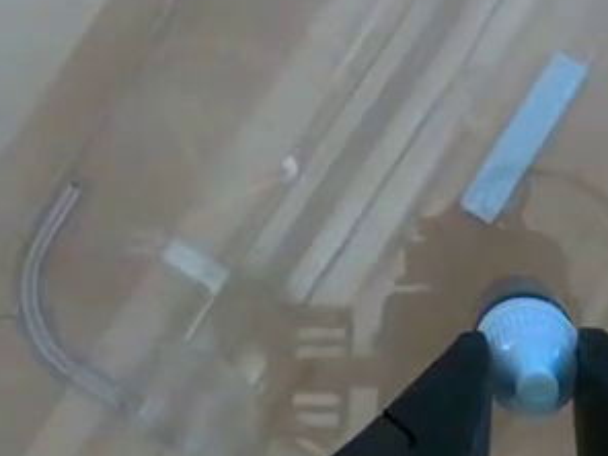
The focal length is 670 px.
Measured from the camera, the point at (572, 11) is 16.4 cm away.
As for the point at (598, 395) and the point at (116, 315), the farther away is the point at (116, 315).
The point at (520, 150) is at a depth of 16.3 cm.
